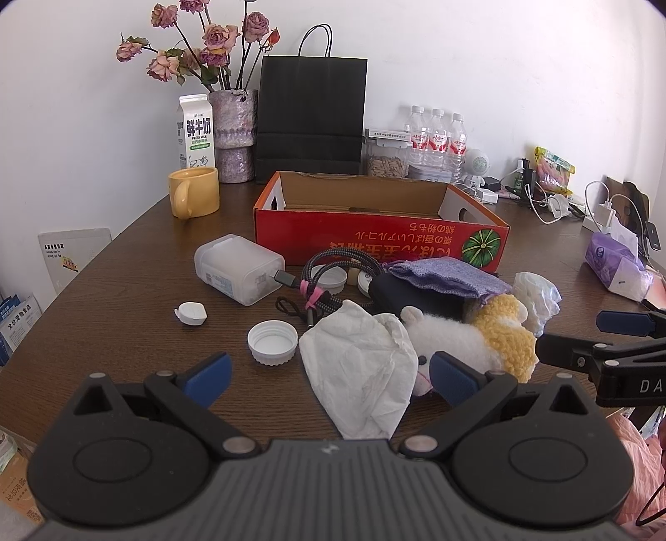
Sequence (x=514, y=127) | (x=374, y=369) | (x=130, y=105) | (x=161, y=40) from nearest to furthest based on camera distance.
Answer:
(x=374, y=369) < (x=161, y=40) < (x=130, y=105) < (x=514, y=127)

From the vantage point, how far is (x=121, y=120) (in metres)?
0.686

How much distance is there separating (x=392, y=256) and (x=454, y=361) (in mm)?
262

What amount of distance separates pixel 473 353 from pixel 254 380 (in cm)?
16.1

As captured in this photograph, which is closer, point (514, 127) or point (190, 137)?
point (190, 137)

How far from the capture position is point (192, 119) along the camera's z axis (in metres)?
0.580

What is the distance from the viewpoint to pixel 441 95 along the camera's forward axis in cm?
73.8

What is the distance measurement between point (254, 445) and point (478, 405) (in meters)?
0.058

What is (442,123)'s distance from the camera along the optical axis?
75.9 centimetres

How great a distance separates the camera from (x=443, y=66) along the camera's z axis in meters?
0.692

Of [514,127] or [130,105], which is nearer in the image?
[130,105]

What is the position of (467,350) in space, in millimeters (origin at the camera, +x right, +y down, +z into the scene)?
(92, 49, 192)

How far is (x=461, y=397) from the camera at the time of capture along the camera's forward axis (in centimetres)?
10.3

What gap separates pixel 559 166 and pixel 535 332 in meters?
0.923

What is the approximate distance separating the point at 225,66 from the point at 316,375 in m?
0.665

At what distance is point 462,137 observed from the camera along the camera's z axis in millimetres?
763

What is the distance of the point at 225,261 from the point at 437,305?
0.670ft

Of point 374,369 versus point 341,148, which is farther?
point 341,148

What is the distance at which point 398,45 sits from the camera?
661 millimetres

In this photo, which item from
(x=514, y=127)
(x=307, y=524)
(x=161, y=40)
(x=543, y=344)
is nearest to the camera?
(x=307, y=524)

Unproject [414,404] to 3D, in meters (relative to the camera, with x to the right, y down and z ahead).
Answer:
(0.062, 0.094, 0.212)

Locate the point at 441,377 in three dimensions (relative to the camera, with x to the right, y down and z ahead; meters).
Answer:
(0.047, 0.042, 0.121)

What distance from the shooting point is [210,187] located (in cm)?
51.0
